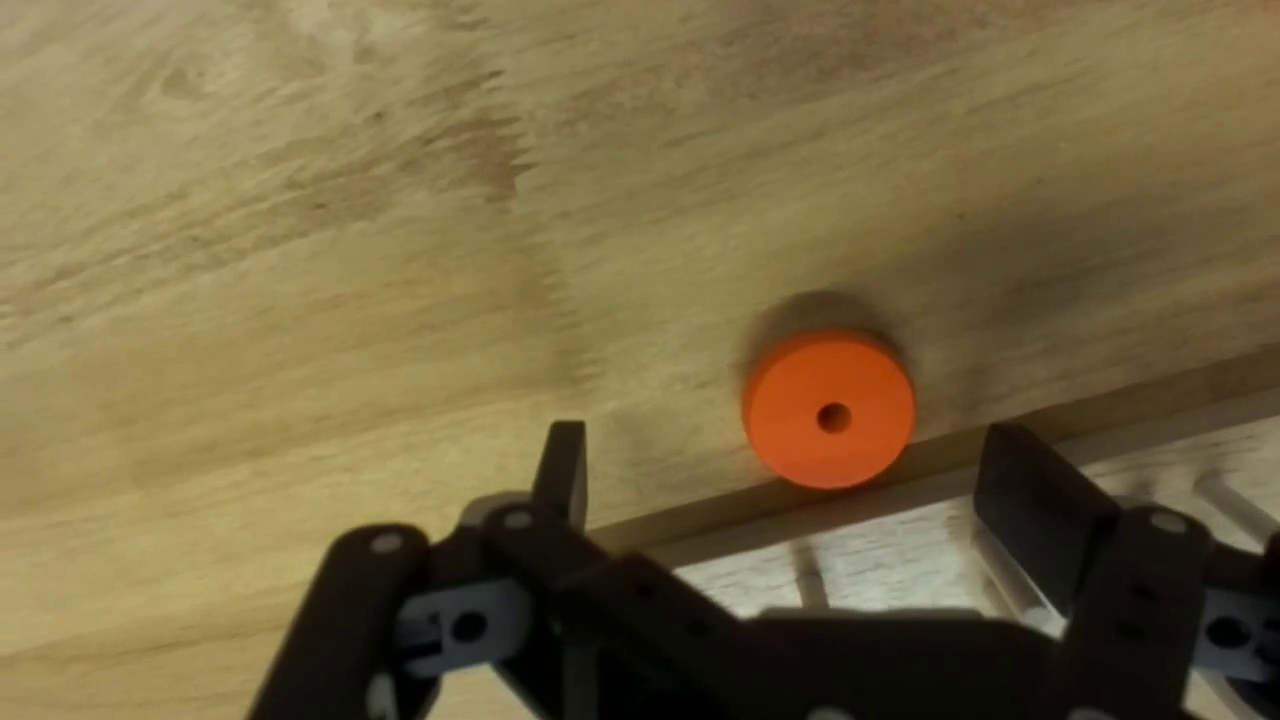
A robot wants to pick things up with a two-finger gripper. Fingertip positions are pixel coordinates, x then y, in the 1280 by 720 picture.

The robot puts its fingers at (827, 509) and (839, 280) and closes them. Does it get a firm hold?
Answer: No

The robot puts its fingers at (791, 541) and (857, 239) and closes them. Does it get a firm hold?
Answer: No

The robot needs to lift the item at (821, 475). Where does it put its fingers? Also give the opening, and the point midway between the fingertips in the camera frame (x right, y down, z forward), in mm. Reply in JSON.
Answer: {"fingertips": [[703, 450], [948, 349]], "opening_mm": 59, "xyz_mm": [41, 9, 167]}

